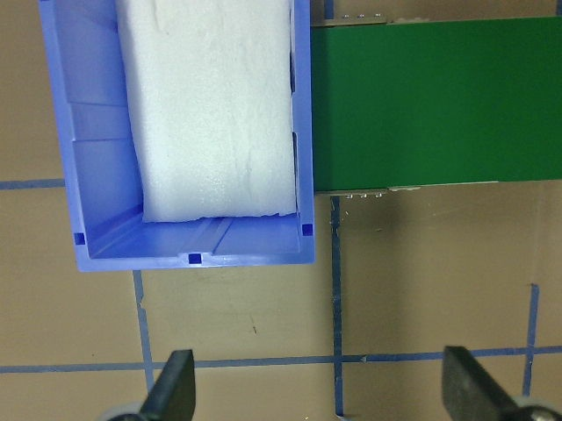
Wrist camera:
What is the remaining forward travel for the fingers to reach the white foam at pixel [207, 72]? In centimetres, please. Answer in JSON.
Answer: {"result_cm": 27.0}
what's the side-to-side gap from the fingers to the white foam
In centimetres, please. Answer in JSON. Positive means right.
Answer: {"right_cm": -9.1}
